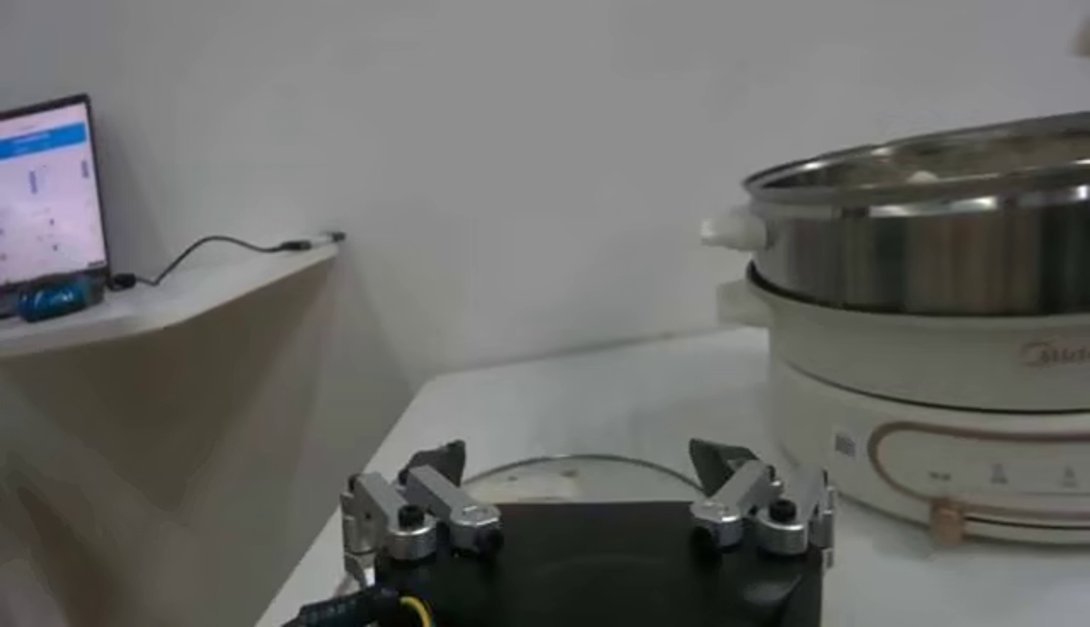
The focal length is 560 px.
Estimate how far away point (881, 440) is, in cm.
33.8
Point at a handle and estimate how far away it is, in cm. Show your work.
Pixel: (736, 232)
Opposite edges: (702, 229), (767, 229)
Apparent size = 767 - 702 = 65 px
Actual size ~ 4.6 cm
Depth = focal length * actual size / apparent size = 560 * 4.6 / 65 = 39.6 cm
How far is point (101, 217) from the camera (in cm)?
72.5
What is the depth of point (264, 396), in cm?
84.5
